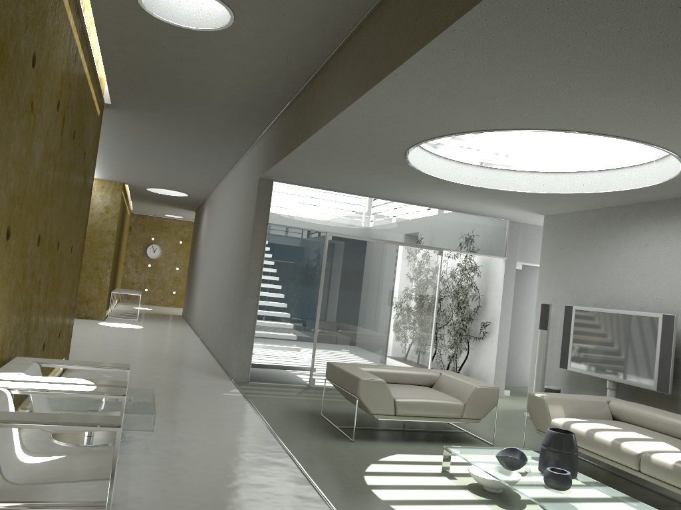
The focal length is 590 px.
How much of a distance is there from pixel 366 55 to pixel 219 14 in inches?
53.8

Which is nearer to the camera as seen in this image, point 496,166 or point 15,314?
point 15,314

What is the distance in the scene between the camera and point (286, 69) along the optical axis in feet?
17.8

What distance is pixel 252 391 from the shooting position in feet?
23.4

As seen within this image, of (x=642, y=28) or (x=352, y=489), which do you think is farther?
(x=352, y=489)

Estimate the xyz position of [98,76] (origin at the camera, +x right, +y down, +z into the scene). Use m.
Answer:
(-2.67, -1.98, 6.51)

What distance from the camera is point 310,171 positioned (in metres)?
7.02

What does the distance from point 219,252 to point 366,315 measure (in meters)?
4.01

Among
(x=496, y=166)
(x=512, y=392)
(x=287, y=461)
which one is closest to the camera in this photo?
(x=287, y=461)

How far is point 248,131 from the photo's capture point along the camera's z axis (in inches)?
308

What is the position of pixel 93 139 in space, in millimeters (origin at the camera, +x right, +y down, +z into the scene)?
(-2852, -1332, 6808)

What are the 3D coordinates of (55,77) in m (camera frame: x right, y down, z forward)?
(-1.97, -1.23, 4.08)

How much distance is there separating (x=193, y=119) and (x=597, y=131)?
5.06m

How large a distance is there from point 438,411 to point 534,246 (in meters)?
4.53

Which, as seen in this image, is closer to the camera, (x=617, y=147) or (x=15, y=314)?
(x=15, y=314)

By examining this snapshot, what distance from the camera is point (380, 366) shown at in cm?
623

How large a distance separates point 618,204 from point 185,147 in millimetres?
6290

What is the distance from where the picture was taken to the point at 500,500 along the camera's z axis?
4138 mm

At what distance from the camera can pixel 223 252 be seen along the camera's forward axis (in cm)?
1053

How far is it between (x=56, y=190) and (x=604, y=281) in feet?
19.5

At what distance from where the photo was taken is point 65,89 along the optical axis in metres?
4.54

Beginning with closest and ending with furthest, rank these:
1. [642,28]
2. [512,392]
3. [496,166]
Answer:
[642,28] < [496,166] < [512,392]

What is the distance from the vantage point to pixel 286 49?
4960 mm
